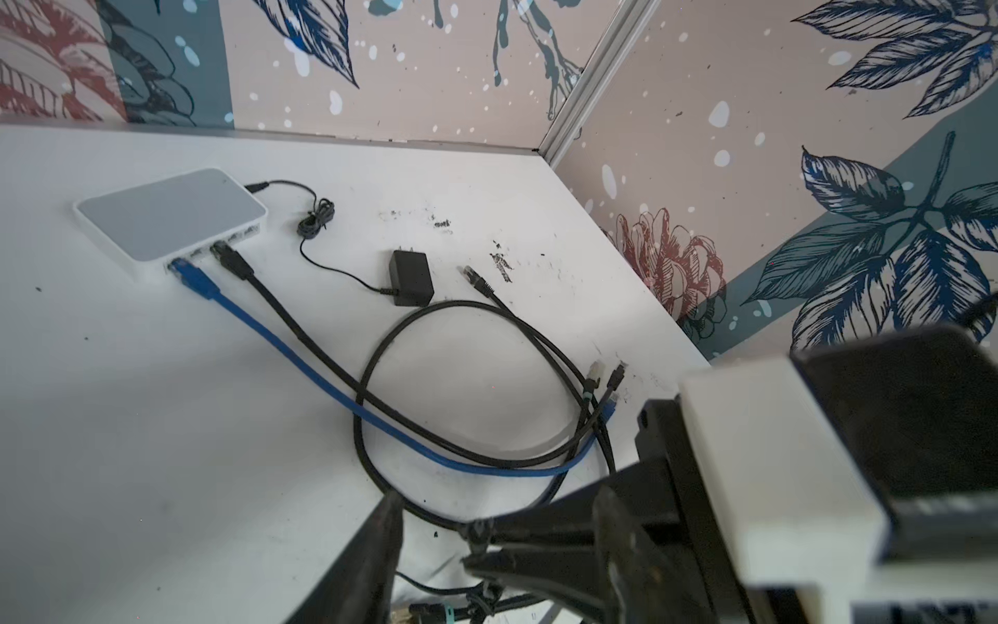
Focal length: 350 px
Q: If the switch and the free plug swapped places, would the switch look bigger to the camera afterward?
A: no
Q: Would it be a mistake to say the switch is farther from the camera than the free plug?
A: yes
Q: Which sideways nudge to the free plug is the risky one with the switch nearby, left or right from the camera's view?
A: left
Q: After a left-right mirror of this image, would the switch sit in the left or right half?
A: right
